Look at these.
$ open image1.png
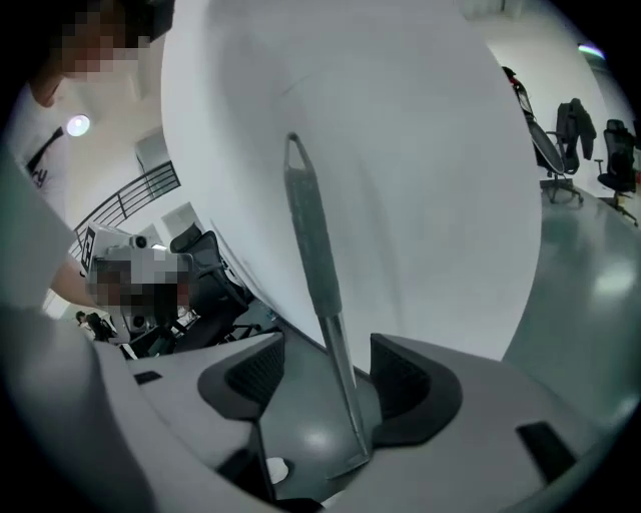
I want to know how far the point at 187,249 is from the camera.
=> About 1.006m.
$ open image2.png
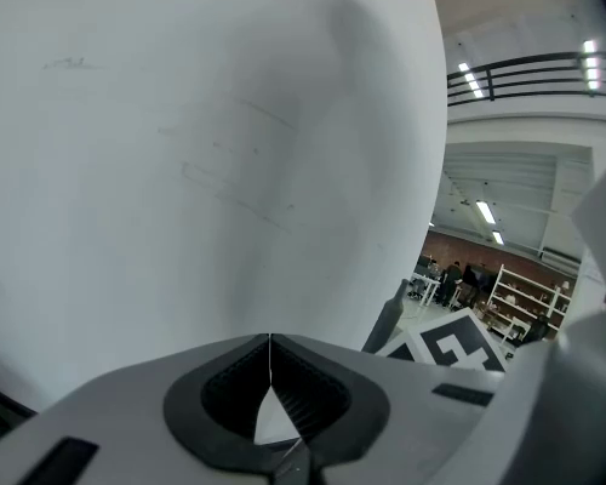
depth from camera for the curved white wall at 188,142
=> About 0.191m.
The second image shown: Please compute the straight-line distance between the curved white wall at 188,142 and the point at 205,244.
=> About 0.141m.
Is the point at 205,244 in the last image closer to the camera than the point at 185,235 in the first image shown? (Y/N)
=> Y.
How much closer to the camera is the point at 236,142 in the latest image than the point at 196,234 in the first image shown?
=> 0.767m.
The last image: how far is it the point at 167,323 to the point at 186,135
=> About 0.285m.
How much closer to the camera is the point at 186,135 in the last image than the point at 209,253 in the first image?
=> 0.855m.
